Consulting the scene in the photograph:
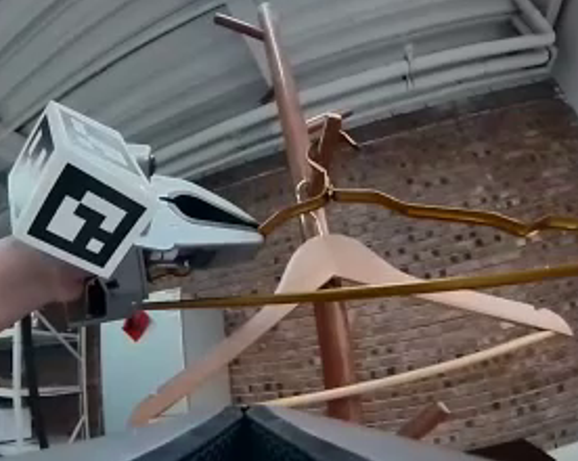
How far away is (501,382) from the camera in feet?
4.702

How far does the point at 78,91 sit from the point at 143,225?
7.446 ft

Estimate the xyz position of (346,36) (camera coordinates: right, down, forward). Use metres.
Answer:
(0.390, -1.235, 1.866)

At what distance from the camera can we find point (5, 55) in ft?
4.312

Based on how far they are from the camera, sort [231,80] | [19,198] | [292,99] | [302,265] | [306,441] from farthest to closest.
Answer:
[231,80]
[292,99]
[302,265]
[19,198]
[306,441]

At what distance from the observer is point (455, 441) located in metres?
1.397

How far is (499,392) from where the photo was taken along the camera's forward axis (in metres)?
1.419

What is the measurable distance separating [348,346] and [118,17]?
196.8 centimetres

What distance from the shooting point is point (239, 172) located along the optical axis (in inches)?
90.51

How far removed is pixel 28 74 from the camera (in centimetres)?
149.0

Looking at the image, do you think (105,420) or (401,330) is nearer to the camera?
(105,420)

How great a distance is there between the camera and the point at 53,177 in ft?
0.423

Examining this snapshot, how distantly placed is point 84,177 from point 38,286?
4.80 inches

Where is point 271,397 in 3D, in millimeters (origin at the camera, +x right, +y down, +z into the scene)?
(-88, 985, 1722)

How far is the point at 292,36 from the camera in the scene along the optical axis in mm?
1801

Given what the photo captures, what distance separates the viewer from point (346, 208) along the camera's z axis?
6.473 ft

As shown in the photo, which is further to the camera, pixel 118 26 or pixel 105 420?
pixel 118 26

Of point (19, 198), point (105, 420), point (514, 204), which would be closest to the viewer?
point (19, 198)

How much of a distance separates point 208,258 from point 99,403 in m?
2.565

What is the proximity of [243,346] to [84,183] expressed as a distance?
198mm

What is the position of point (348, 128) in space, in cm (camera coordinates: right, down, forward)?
(41.9, -70.2, 215.3)

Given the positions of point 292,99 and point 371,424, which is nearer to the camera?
point 292,99

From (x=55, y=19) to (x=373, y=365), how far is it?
8.523 ft
